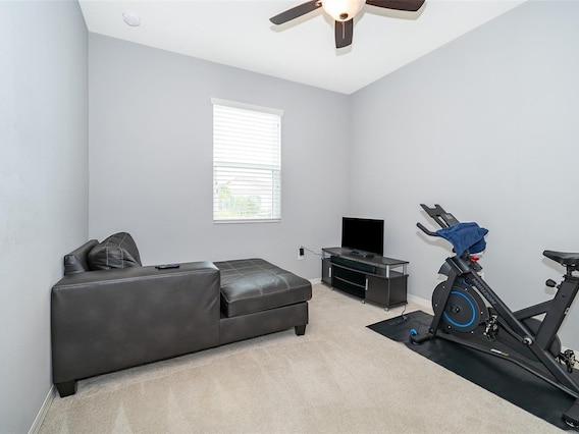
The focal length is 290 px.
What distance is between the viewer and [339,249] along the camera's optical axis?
169 inches

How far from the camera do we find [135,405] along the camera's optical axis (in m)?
1.77

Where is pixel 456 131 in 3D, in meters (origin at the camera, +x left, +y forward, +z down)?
(-1.79, 3.06, -0.91)

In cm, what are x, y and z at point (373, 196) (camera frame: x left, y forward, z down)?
(-121, 416, -30)

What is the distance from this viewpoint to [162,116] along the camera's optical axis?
3408mm

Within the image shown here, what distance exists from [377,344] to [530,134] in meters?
2.24

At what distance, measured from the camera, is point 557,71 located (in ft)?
7.47

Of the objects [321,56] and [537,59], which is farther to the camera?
[321,56]

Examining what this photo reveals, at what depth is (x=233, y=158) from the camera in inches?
150

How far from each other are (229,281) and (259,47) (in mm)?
2542

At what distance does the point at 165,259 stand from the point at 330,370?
2.28 m

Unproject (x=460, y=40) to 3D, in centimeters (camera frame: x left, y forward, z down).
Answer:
(-179, 299, -185)

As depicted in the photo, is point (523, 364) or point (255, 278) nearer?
point (523, 364)

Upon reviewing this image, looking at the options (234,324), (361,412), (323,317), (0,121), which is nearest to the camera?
(0,121)

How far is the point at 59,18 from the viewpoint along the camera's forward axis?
2.02m

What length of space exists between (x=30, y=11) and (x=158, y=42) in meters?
1.95

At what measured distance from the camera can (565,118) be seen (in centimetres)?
223

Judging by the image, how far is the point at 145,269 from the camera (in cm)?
217

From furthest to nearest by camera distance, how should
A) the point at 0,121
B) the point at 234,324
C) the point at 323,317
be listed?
the point at 323,317, the point at 234,324, the point at 0,121

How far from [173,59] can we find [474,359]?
166 inches

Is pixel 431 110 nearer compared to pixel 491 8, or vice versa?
pixel 491 8

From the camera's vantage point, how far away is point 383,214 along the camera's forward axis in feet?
13.1

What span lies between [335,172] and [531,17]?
2699mm
